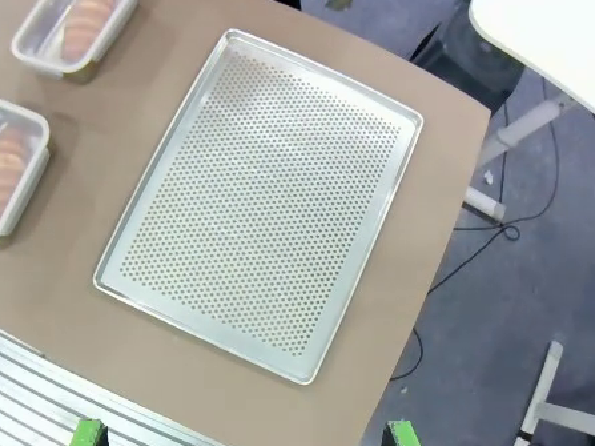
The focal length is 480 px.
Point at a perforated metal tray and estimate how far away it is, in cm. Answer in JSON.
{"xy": [241, 242], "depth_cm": 61.0}
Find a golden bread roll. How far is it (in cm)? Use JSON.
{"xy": [1, 165], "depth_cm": 57.7}
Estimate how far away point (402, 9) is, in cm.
158.5
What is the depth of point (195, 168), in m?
0.613
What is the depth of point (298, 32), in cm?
63.1
